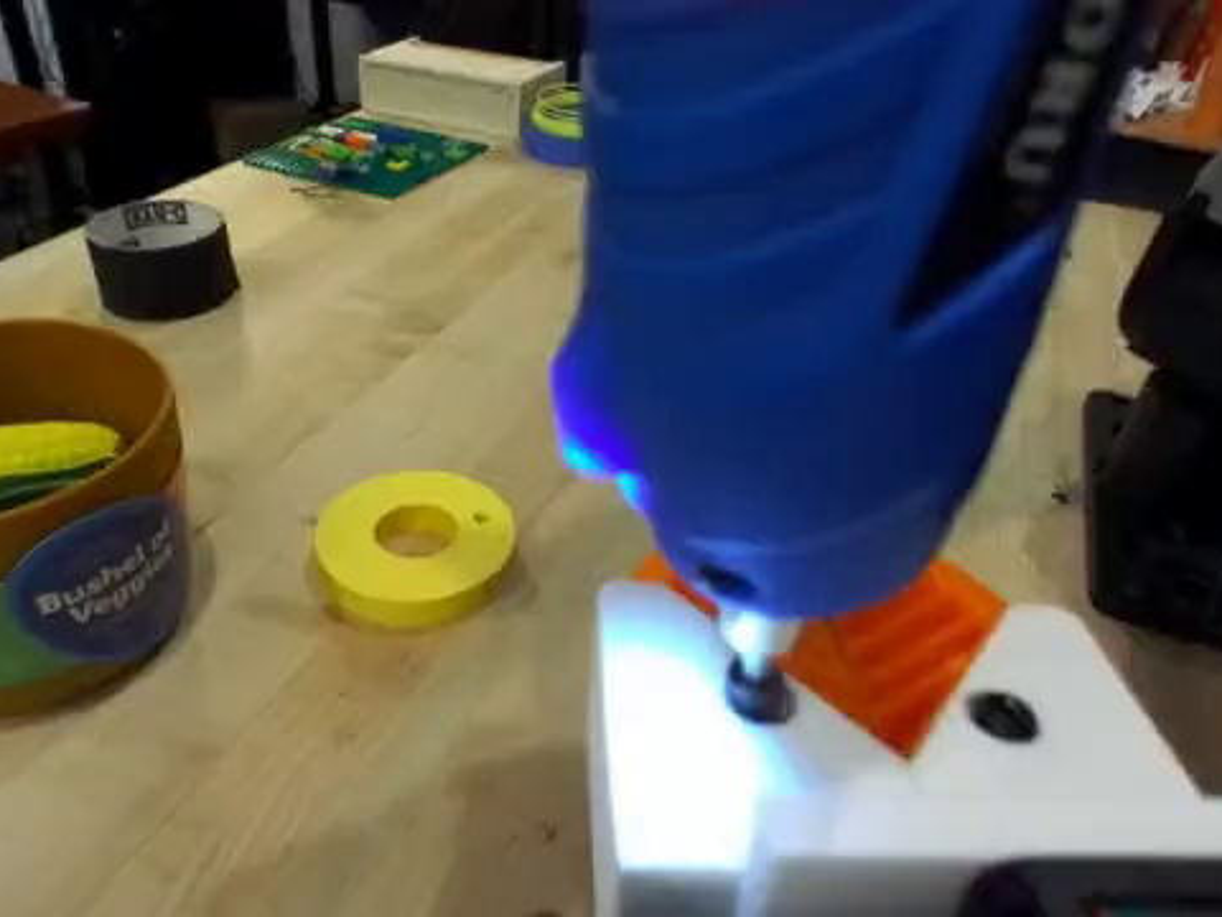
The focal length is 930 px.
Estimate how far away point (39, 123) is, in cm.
126.2
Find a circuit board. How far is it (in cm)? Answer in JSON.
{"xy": [355, 154], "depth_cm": 83.7}
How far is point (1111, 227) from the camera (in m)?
0.801
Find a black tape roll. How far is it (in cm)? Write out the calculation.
Location: (159, 240)
Endpoints: (97, 275), (228, 243)
Apparent size = sqrt((228 - 97)**2 + (275 - 243)**2) = 135 px
Physical size ~ 8.1 cm
Distance from the camera = focal length * physical size / apparent size = 930 * 8.1 / 135 = 55.8 cm
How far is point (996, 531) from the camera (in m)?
0.457
